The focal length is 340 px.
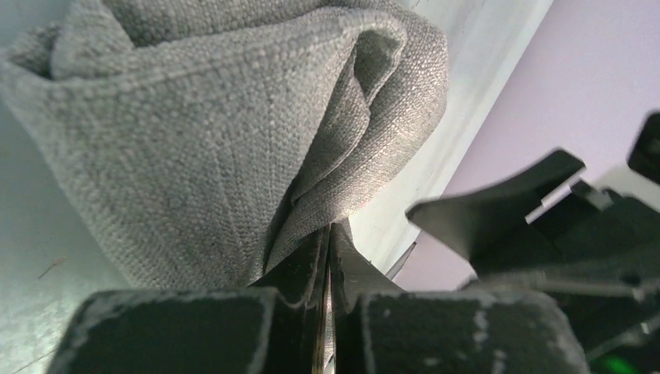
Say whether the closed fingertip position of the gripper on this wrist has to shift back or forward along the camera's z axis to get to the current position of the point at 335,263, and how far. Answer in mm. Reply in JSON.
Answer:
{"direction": "back", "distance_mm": 54}

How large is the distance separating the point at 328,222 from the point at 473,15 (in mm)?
196

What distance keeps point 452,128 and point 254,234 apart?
0.37 meters

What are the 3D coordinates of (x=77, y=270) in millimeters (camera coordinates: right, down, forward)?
(-57, 18, 74)

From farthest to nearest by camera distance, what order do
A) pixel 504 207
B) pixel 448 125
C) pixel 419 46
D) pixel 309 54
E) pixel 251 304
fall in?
1. pixel 448 125
2. pixel 504 207
3. pixel 419 46
4. pixel 309 54
5. pixel 251 304

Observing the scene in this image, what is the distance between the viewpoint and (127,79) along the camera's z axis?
0.05 metres

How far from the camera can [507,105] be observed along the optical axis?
712 mm

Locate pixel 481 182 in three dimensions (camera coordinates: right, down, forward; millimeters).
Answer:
(349, -14, 777)

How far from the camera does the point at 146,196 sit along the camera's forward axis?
6.1 cm

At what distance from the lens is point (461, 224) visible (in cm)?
22.0

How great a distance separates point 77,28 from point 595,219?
0.25 m

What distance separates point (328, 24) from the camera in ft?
0.22

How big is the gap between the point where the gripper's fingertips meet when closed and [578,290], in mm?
129

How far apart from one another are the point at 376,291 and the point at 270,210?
0.113 feet

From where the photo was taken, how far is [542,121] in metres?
0.69

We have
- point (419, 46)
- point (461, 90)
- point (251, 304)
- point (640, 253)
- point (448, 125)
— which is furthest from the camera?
point (448, 125)

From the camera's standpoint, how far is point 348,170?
0.11 meters

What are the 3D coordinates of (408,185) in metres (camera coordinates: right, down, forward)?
(0.083, -0.004, 0.364)

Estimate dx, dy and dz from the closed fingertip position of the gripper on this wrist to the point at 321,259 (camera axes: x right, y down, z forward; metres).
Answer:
(-0.001, 0.003, -0.050)

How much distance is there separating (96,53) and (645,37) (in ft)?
2.72

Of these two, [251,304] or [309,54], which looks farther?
[309,54]

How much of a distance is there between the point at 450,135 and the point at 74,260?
41.4 centimetres

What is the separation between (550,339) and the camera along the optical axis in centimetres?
3.1

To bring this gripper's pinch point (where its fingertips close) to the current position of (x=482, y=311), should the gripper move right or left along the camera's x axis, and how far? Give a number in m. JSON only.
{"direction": "right", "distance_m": 0.016}

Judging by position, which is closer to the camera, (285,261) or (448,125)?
(285,261)

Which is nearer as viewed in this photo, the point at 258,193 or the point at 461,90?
the point at 258,193

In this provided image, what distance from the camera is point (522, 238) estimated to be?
0.739ft
